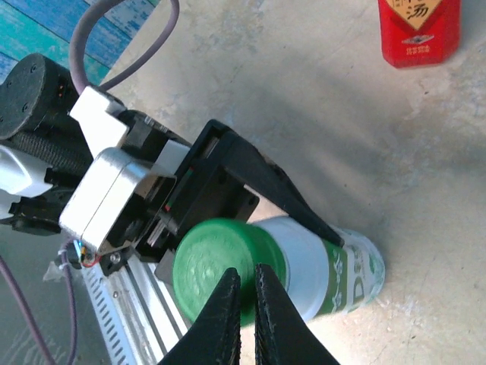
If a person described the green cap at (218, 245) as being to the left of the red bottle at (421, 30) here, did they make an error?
no
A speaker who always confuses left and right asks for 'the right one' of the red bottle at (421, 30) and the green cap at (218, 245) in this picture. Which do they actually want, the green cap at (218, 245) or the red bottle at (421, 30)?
the green cap
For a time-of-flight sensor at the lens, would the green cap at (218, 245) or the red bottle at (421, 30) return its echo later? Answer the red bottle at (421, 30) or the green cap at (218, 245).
the red bottle
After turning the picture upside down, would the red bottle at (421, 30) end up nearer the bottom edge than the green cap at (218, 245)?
yes
